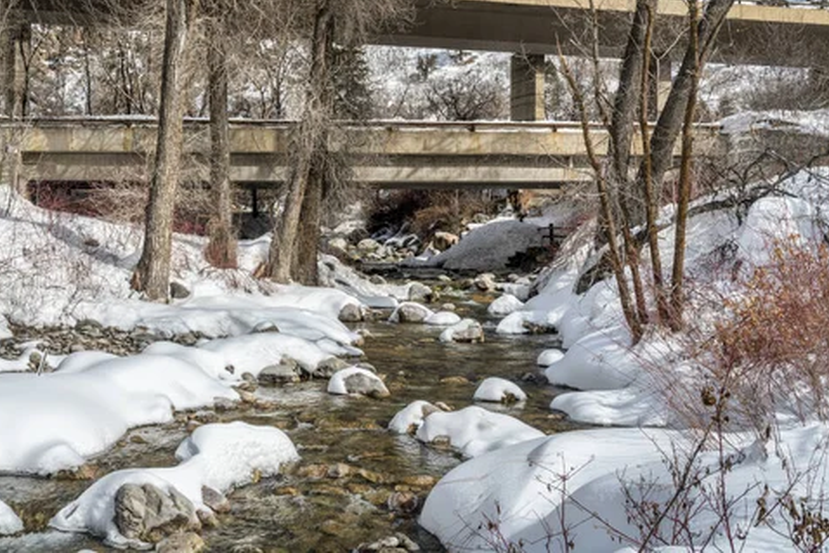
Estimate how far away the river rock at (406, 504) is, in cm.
703.9
